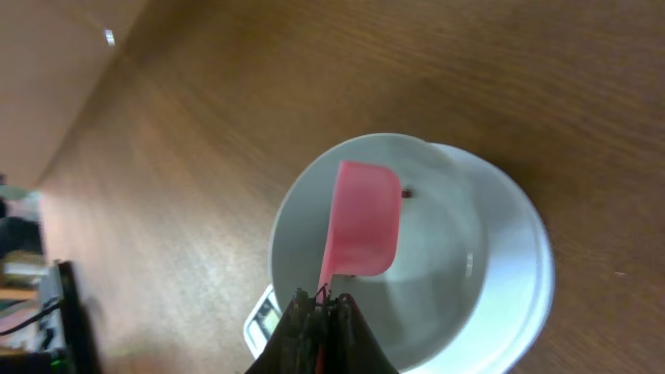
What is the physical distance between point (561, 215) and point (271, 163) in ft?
0.840

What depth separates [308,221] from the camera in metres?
0.219

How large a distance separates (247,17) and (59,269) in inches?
19.53

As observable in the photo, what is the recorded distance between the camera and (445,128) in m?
0.260

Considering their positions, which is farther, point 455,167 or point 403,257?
point 403,257

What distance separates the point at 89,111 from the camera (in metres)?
0.740

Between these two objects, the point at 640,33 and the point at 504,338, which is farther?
the point at 640,33

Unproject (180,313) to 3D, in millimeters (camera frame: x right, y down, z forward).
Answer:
(-162, 138, 364)

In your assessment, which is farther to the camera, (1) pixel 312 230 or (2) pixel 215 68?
(2) pixel 215 68

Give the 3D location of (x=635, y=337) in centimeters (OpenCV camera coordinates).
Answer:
(15.3, 7.6, 16.8)

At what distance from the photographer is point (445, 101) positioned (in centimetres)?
26.6

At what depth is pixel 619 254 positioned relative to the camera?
0.181 metres

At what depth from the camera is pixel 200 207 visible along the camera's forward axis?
0.402m

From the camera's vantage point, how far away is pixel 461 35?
277 millimetres

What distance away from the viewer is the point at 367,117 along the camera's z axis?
0.304m

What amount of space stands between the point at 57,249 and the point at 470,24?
0.736m

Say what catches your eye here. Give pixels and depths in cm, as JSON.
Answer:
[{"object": "bowl", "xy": [442, 249], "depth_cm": 19.0}, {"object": "scoop", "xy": [363, 233], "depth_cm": 11.0}]

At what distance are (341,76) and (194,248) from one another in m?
0.250
